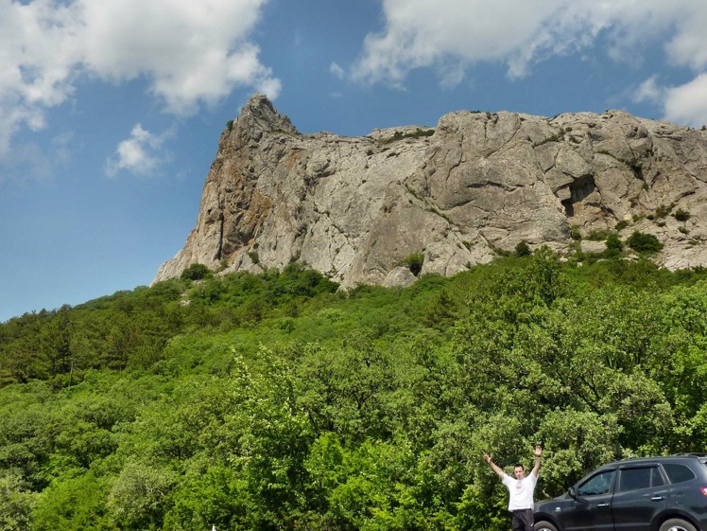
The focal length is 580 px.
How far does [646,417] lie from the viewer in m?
15.9

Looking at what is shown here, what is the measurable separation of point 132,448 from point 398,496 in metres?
32.3

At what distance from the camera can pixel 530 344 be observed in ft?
58.4

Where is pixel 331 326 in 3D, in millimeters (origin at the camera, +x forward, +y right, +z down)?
(71175, -2671, 7444)

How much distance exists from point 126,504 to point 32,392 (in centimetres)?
5507

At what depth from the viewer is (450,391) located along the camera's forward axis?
20233 millimetres

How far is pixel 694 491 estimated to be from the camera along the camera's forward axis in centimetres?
980

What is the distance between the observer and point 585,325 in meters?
19.2

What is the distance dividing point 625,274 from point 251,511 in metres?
55.5

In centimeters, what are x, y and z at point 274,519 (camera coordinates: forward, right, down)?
(2327, -313, 1010)

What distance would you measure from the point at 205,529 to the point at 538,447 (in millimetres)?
19917

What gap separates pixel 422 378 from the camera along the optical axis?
2171 cm

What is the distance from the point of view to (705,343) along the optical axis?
72.8ft

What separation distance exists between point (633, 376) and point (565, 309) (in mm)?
4615

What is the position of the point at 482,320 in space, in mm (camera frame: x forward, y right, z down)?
(21674, 4838, 2070)

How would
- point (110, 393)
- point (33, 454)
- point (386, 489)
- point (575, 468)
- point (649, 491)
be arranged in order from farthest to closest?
point (110, 393), point (33, 454), point (386, 489), point (575, 468), point (649, 491)

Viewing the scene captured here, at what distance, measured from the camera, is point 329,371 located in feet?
95.0

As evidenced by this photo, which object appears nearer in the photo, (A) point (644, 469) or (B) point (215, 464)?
(A) point (644, 469)

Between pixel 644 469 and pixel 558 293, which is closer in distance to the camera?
pixel 644 469

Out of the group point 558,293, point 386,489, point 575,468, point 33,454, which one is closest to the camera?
point 575,468

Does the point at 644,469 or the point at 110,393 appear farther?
the point at 110,393

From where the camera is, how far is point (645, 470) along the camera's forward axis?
424 inches

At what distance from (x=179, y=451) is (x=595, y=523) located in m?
34.1
